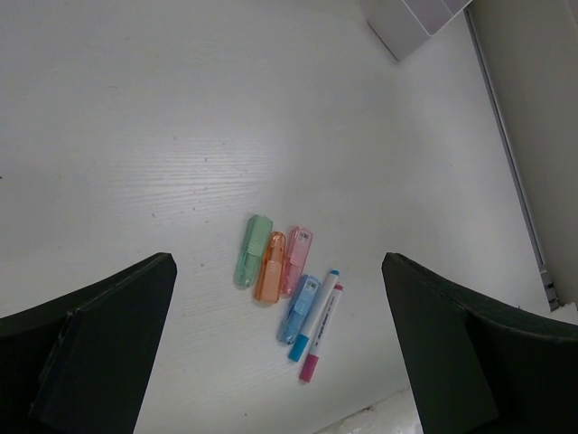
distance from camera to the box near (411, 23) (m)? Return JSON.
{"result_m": 0.546}
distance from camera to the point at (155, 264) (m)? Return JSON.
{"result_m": 0.132}
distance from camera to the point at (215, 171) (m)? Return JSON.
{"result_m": 0.413}
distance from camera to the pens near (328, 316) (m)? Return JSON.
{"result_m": 0.440}
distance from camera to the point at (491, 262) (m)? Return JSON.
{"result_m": 0.618}
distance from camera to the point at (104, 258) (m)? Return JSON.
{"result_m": 0.342}
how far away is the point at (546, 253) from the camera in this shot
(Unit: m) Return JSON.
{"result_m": 0.720}
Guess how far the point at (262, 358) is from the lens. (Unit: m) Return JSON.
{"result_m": 0.395}
